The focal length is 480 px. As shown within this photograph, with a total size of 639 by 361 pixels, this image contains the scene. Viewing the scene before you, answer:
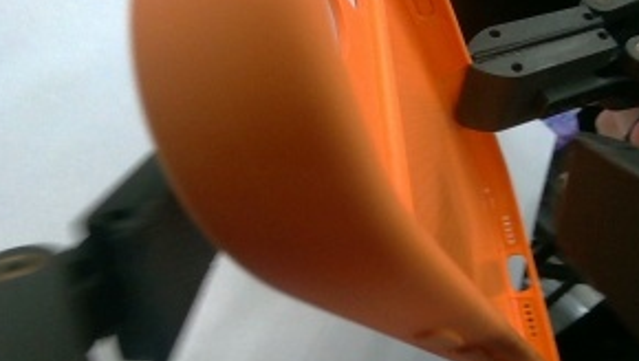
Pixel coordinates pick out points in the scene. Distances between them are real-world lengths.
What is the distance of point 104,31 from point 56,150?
81 mm

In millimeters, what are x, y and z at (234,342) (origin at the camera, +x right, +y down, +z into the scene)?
(-36, 70, 208)

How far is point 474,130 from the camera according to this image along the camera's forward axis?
5.51 inches

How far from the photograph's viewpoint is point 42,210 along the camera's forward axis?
0.657 feet

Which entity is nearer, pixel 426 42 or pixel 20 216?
pixel 426 42

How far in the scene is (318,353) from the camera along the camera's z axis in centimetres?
22.5

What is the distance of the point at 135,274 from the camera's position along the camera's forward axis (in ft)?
0.25

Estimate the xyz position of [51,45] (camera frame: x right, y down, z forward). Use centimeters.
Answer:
(-12.8, -6.5, 24.5)

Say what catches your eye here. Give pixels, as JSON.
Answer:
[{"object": "case", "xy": [336, 137]}]

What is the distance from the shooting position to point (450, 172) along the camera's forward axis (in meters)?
0.12

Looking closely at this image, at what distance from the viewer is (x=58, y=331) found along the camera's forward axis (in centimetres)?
6.2

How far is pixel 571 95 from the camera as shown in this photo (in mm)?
123

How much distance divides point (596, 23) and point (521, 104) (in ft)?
0.10

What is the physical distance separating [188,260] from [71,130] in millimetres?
163

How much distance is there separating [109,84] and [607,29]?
0.22 m

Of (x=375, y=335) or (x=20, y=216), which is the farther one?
(x=375, y=335)

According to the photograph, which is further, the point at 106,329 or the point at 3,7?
the point at 3,7

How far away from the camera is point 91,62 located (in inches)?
9.86
